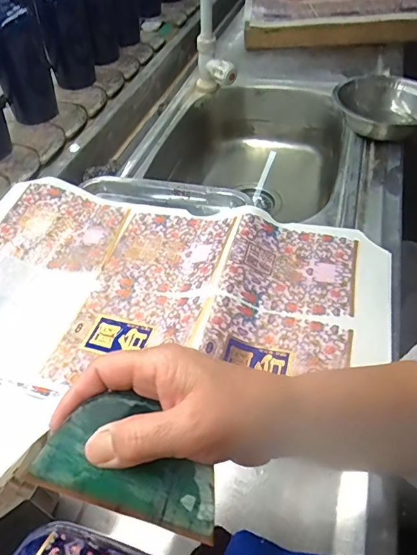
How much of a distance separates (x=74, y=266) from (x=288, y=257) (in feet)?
0.849

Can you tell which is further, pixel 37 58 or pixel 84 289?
pixel 37 58

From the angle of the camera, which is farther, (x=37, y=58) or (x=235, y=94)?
(x=235, y=94)

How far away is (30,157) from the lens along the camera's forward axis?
0.694m

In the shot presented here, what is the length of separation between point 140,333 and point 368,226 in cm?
31.5

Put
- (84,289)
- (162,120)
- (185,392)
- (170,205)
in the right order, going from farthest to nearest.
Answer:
1. (162,120)
2. (170,205)
3. (84,289)
4. (185,392)

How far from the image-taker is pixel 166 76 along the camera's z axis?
971 millimetres

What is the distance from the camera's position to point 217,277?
48.7 centimetres

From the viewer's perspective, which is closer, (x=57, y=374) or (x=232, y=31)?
(x=57, y=374)

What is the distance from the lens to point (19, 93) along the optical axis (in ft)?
2.471

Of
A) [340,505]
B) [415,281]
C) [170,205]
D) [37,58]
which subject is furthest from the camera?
[415,281]

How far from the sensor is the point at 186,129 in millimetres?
924

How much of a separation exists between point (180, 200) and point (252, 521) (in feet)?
1.328

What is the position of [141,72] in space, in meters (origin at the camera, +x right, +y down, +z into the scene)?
(-0.138, -0.423, 0.913)

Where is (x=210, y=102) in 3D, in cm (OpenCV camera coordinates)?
(0.5, -34.8, 88.3)

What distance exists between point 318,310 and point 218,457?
26.5cm

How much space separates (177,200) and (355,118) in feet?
1.040

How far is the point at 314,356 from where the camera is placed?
426 millimetres

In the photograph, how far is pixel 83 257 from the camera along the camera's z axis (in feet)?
1.808

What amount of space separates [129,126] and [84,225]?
0.332 meters

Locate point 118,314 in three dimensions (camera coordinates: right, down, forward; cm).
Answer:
(-9.8, 4.1, 48.7)

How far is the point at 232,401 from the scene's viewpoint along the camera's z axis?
227 mm

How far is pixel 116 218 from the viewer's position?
0.604 m
